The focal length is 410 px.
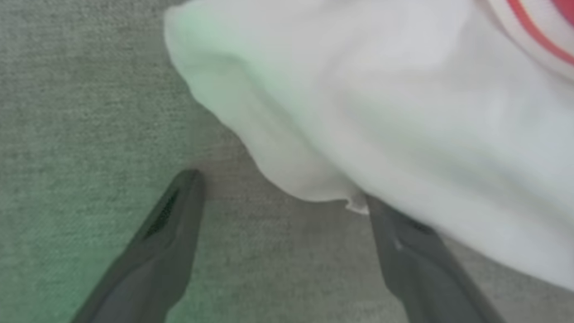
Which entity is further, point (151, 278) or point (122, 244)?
point (122, 244)

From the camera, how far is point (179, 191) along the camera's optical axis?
0.092 meters

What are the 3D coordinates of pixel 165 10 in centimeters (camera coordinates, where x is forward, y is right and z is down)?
(9.5, -2.9, -3.6)

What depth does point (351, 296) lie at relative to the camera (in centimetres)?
10.7

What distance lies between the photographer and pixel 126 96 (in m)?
0.094

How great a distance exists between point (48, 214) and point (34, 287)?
0.017m

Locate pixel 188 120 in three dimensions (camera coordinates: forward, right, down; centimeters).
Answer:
(9.7, -2.4, -1.0)

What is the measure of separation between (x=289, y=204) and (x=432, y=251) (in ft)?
0.122

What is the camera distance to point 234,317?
10.1 cm

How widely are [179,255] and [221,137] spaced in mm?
30

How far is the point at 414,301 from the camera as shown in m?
0.075

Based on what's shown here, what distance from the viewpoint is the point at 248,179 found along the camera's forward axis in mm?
100

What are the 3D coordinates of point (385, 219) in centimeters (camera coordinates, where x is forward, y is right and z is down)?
(8.7, 2.1, 1.2)

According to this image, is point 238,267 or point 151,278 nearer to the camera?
point 151,278

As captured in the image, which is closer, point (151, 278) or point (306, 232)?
point (151, 278)

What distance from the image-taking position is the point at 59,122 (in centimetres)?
9.2

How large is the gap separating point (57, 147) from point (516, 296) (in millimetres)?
129

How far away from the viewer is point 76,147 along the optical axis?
9.3cm

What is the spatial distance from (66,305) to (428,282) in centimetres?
8.0

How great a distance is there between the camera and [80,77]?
0.302 feet

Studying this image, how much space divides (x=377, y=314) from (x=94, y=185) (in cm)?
7.8
